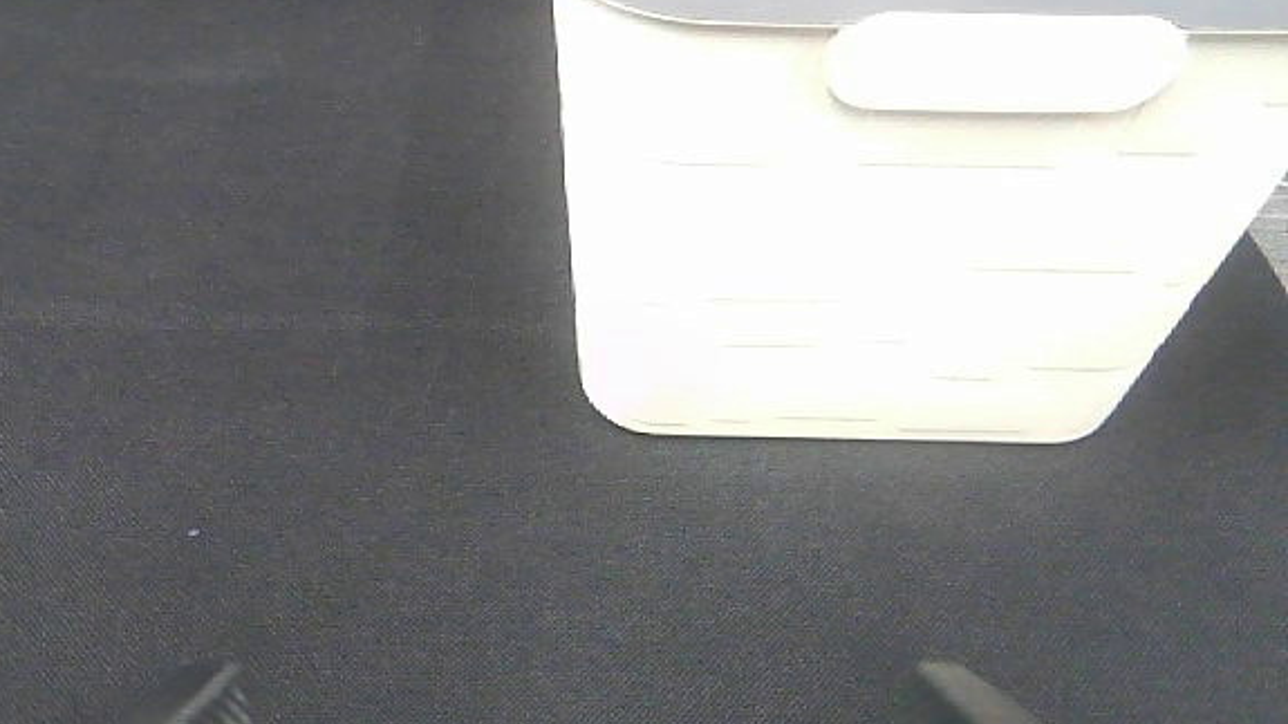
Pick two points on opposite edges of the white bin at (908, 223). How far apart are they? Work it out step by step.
Physical size ~ 21.0 cm
Edges: (567, 198), (1266, 198)
Size in the image = 1266 - 567 = 699 px
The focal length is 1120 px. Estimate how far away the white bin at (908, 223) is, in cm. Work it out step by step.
Depth = focal length * physical size / size in the image = 1120 * 21.0 / 699 = 33.6 cm
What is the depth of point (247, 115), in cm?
58.6
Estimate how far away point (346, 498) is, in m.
0.434
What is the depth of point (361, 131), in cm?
57.9
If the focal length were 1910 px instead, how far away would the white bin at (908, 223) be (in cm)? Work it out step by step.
Depth = focal length * physical size / size in the image = 1910 * 21.0 / 699 = 57.4 cm
